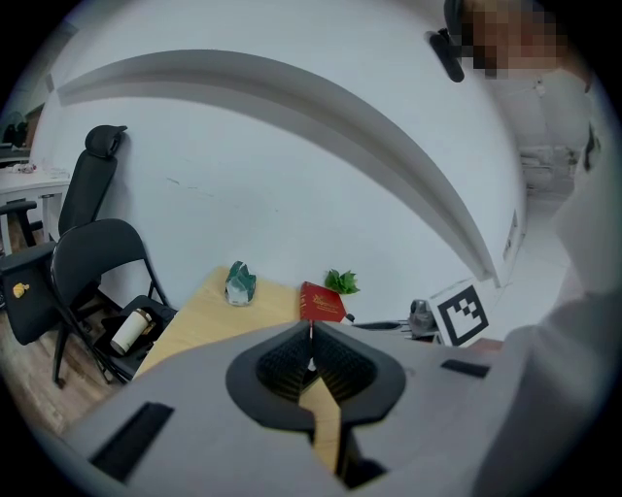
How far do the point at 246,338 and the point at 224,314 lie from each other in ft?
1.227

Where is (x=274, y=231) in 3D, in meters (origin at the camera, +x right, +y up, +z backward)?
(-0.149, 0.069, -0.575)

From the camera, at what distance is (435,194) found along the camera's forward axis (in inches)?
25.26

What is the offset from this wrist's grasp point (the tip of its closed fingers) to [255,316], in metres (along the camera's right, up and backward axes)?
(-0.179, -0.153, -0.293)

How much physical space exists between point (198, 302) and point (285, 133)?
0.645m

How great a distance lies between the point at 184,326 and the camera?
0.848 feet

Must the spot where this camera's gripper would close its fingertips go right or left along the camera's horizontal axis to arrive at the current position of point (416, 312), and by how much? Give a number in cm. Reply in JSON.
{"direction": "right", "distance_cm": 14.2}

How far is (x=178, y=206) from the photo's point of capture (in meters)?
0.467

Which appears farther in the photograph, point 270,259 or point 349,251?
point 349,251

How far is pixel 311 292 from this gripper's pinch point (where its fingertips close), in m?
0.501

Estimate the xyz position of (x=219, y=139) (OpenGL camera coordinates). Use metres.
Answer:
(-0.353, 0.419, -0.428)

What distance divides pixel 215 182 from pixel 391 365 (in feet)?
2.176

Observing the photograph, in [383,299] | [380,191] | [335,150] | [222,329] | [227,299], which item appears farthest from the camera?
[383,299]

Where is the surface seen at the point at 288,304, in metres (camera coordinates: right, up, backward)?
(-0.089, -0.211, -0.529)

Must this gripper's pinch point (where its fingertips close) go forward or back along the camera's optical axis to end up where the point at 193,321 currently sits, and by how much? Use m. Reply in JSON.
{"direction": "forward", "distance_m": 0.175}

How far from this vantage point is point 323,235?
2.024 feet

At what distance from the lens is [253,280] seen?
0.510m

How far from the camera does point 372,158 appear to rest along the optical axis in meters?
0.552

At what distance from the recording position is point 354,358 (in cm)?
6.3

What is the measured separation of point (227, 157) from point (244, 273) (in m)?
0.441

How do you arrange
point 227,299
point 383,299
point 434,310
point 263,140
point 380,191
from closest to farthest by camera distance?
point 434,310 → point 227,299 → point 263,140 → point 380,191 → point 383,299

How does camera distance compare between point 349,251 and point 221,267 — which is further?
point 349,251

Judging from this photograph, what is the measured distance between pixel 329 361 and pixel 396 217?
73.6 centimetres

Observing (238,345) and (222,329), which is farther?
(222,329)

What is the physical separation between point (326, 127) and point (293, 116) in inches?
5.21

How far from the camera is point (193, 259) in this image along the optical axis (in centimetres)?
54.1

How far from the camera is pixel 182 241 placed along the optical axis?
510 millimetres
